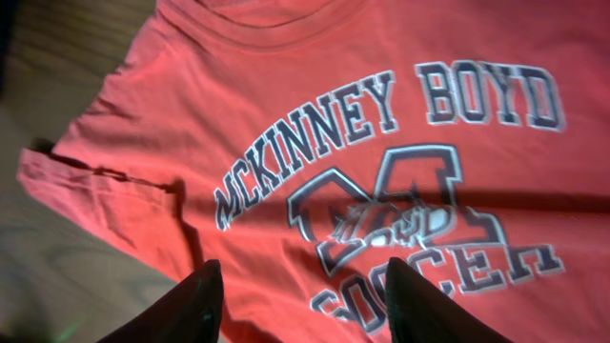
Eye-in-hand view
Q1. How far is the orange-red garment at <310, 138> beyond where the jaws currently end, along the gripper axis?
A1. 6.7 in.

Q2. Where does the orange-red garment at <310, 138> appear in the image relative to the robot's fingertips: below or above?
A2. Above.

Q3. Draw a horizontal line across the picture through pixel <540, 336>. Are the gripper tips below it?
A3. No.

